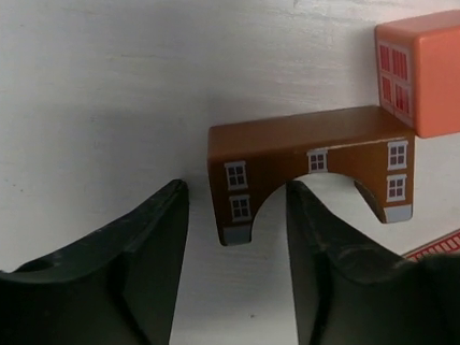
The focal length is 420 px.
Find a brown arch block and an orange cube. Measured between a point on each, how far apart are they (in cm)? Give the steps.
Brown arch block: at (362, 143), depth: about 11.9 cm
Orange cube: at (448, 65), depth: about 11.3 cm
Gap in the image plane: about 3.0 cm
Depth gap = 11.9 - 11.3 = 0.6 cm
Straight-line distance = sqrt(gap in the image plane^2 + depth gap^2) = sqrt(3.0^2 + 0.6^2) = 3.1 cm
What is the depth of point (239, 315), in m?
0.173
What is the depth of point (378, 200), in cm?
12.7
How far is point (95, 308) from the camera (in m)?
0.062
